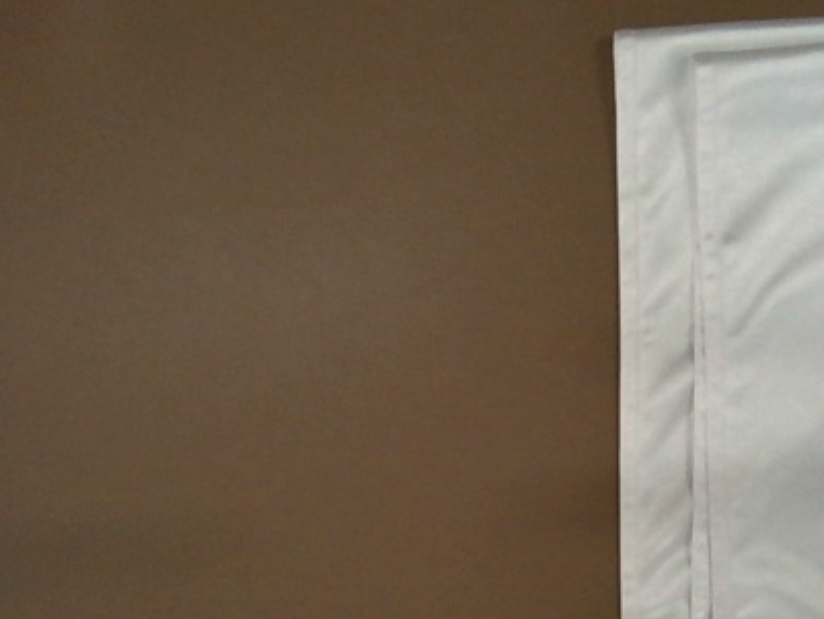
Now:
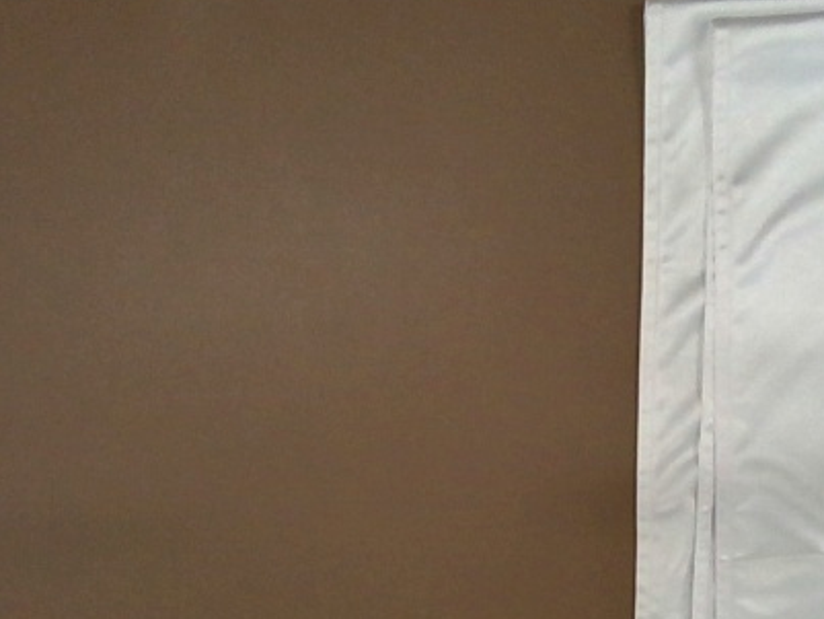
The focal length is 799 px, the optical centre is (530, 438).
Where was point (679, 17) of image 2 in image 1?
[654, 52]
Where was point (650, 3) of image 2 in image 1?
[619, 37]
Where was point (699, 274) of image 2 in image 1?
[687, 348]
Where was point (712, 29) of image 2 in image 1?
[693, 66]
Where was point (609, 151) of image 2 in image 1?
[577, 208]
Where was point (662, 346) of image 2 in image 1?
[646, 431]
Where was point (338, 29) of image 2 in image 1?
[256, 75]
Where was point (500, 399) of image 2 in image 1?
[459, 497]
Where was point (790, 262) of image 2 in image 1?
[791, 331]
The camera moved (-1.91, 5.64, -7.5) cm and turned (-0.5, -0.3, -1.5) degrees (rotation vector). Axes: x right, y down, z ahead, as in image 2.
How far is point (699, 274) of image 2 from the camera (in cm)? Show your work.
In image 1: (687, 348)
Lens distortion: small
With the camera's turn undone = (687, 348) rotated by (0.5, 0.3, 1.5) degrees = (694, 345)
Disparity in y = 345 - 274 = 71 px
Pixels from centre = 345 - 438 = -93 px
Depth = (focal length × move down - pixels from centre × move ahead) / disparity = (799 × 5.64 - (-93) × (-7.5)) / 71 = (4506.36 - 697.5) / 71 = 3808.86 / 71 = 53.6 cm
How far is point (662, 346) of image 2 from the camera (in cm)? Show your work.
In image 1: (646, 431)
Lens distortion: small
With the camera's turn undone = (646, 431) rotated by (0.5, 0.3, 1.5) degrees = (651, 427)
Disparity in y = 427 - 346 = 81 px
Pixels from centre = 427 - 438 = -11 px
Depth = (focal length × move down - pixels from centre × move ahead) / disparity = (799 × 5.64 - (-11) × (-7.5)) / 81 = (4506.36 - 82.5) / 81 = 4423.86 / 81 = 54.6 cm
